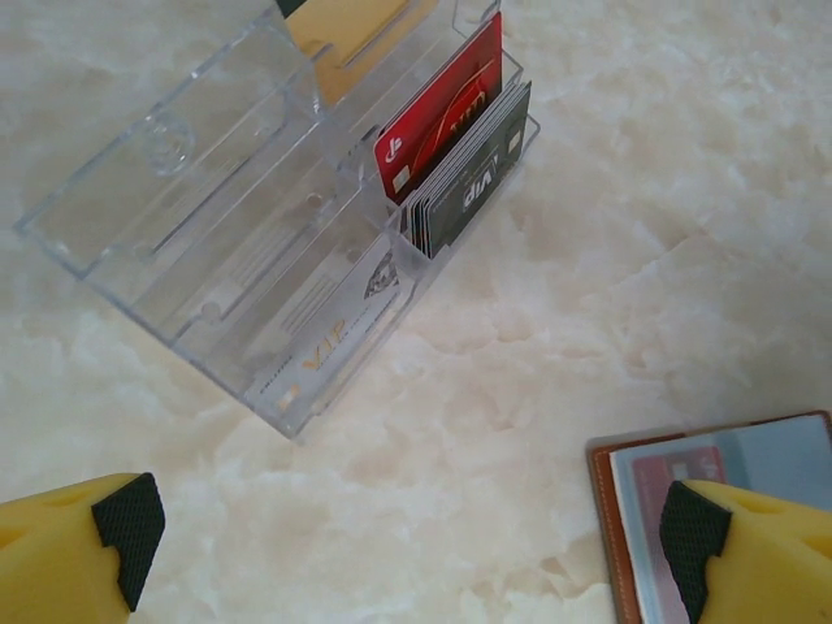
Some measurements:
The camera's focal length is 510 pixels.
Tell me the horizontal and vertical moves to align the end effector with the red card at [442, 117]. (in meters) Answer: Move the gripper 0.013 metres to the right and 0.052 metres up.
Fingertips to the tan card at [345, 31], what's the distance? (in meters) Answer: Something like 0.171 metres.
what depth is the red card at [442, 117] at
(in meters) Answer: 0.221 metres, roughly.
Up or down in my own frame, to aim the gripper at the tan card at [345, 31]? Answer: To aim directly at the tan card at [345, 31], the end effector must shift, in its own frame, up.
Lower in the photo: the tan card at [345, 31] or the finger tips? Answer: In the photo, the finger tips appear lower than the tan card at [345, 31].
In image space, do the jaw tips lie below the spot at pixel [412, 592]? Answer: No.
